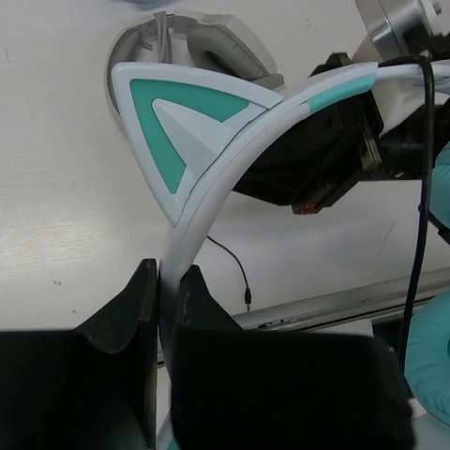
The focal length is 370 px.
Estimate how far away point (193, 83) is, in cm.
10.8
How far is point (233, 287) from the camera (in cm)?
49.7
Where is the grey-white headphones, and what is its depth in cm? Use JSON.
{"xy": [223, 46], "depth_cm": 42.8}
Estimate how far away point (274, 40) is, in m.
0.54
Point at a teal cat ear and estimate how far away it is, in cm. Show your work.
Location: (182, 112)
Endpoints: (116, 65), (219, 154)
Size in the image = sqrt((219 - 116)^2 + (154 - 65)^2) = 136 px
True size ≈ 4.0 cm
Distance = focal length * true size / size in the image = 370 * 4.0 / 136 = 10.9 cm
